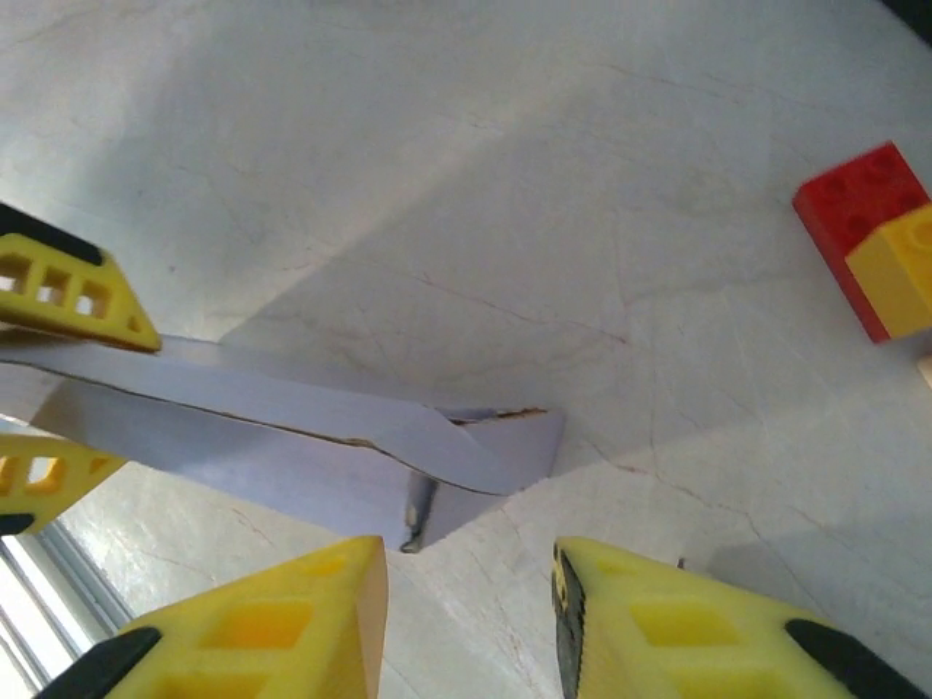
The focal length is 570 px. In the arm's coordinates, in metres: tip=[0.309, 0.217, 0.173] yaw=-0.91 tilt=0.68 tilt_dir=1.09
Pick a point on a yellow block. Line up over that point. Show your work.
Yellow block: at (891, 265)
Spot straight below the gripper: (589, 484)
Error right in the image ~ 0.099 m
Error up in the image ~ 0.069 m
Image right, in the arm's axes = (cos(yaw), sin(yaw)) = (cos(-0.91), sin(-0.91)) = (0.614, -0.790)
Image up, in the arm's axes = (-sin(yaw), cos(yaw)) = (0.790, 0.614)
Move = error right * image right + error up * image up = 0.099 * (0.614, -0.790) + 0.069 * (0.790, 0.614) = (0.115, -0.036) m
Goal = tip + move = (0.309, 0.217) + (0.115, -0.036) = (0.424, 0.181) m
Length of the move = sqrt(0.115**2 + (-0.036)**2) = 0.121 m
Lined up before moving (within 0.02 m)? 0.121 >= 0.02, so no
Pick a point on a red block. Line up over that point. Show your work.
Red block: at (875, 188)
Spot straight below the gripper: (589, 484)
Error right in the image ~ 0.107 m
Error up in the image ~ 0.105 m
Image right, in the arm's axes = (cos(yaw), sin(yaw)) = (cos(-0.91), sin(-0.91)) = (0.614, -0.790)
Image up, in the arm's axes = (-sin(yaw), cos(yaw)) = (0.790, 0.614)
Move = error right * image right + error up * image up = 0.107 * (0.614, -0.790) + 0.105 * (0.790, 0.614) = (0.149, -0.020) m
Goal = tip + move = (0.309, 0.217) + (0.149, -0.020) = (0.458, 0.197) m
Length of the move = sqrt(0.149**2 + (-0.020)**2) = 0.150 m
Lined up before moving (within 0.02 m)? 0.150 >= 0.02, so no
